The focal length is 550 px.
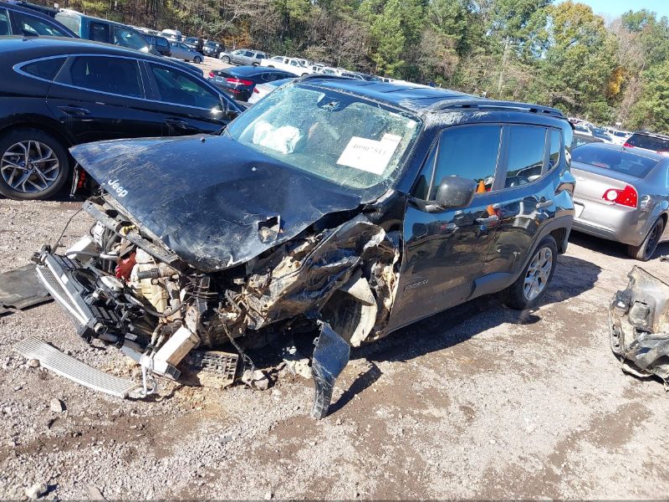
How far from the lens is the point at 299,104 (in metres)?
4.70

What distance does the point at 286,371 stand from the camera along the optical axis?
3.94 meters

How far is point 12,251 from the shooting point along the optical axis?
4927mm

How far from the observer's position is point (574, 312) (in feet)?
21.4

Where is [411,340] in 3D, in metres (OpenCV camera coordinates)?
(0.69, 0.80, 4.92)

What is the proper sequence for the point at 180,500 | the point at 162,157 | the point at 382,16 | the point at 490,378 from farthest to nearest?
the point at 382,16, the point at 490,378, the point at 162,157, the point at 180,500

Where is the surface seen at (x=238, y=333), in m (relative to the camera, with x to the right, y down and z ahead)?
(-0.59, 0.51, 3.45)

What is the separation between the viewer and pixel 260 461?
3121mm

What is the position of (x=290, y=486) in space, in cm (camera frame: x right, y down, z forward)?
(-24, 126, 298)

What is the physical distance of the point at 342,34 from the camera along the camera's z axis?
193 feet

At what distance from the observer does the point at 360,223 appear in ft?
11.5

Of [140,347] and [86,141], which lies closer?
[140,347]

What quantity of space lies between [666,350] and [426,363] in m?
2.08

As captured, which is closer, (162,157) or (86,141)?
(162,157)

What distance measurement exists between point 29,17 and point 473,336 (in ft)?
35.5

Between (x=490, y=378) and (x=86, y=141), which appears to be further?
(x=86, y=141)

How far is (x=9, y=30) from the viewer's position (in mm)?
10687

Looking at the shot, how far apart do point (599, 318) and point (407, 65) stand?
6208 cm

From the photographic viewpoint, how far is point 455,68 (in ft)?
220

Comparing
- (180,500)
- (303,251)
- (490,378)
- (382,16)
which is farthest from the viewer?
(382,16)

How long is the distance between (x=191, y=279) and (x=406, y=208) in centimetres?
154

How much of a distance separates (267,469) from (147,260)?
153cm

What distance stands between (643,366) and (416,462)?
272cm
